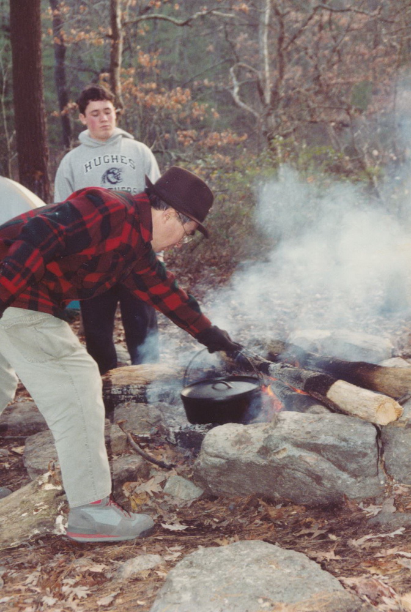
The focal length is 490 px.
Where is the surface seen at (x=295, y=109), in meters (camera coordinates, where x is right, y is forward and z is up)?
(2.61, 14.18, 5.66)

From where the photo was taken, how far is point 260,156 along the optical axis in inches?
433

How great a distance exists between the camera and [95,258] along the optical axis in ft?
9.99

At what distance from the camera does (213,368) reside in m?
4.82

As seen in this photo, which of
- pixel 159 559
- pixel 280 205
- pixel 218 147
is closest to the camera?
pixel 159 559

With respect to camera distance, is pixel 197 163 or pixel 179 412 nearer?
pixel 179 412

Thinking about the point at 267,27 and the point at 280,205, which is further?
the point at 267,27

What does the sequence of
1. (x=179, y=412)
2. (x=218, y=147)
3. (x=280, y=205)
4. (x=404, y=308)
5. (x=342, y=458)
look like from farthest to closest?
1. (x=218, y=147)
2. (x=280, y=205)
3. (x=404, y=308)
4. (x=179, y=412)
5. (x=342, y=458)

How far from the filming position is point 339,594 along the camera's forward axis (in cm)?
221

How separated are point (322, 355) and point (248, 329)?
8.51ft

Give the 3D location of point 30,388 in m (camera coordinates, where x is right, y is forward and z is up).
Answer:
(-1.02, 2.86, -0.48)

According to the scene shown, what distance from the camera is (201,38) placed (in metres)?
25.5

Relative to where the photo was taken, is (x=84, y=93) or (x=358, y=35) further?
(x=358, y=35)

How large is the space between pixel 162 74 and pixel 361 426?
81.0 feet

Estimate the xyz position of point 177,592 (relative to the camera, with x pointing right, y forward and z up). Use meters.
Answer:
(-0.13, 2.28, -1.33)

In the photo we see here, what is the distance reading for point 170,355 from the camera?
6.56 meters

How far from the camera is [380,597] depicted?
7.52 feet

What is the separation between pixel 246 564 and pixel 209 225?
8.11 meters

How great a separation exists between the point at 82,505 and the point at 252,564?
1100 mm

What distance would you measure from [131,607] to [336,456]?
1.60 m

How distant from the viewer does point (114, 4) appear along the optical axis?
1129 cm

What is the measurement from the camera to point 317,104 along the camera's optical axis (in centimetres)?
1453

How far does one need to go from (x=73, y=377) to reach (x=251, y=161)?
900 cm
